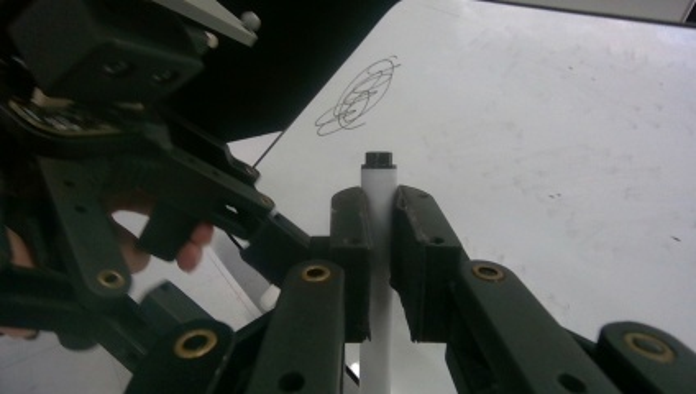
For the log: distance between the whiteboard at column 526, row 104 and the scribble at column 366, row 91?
133 millimeters

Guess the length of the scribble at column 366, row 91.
91 millimeters

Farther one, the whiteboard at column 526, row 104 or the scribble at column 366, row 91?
the scribble

